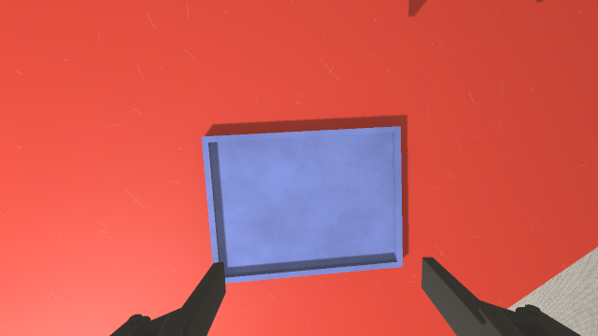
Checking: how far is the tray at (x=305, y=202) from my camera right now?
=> 33.4 cm
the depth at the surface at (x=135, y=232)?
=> 32.4 cm
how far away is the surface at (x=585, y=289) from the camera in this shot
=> 141.4 cm
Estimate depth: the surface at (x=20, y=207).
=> 31.1 cm
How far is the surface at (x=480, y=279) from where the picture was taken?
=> 36.8 cm
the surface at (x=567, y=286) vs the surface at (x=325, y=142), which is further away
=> the surface at (x=567, y=286)
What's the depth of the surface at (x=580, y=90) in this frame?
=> 35.3 cm
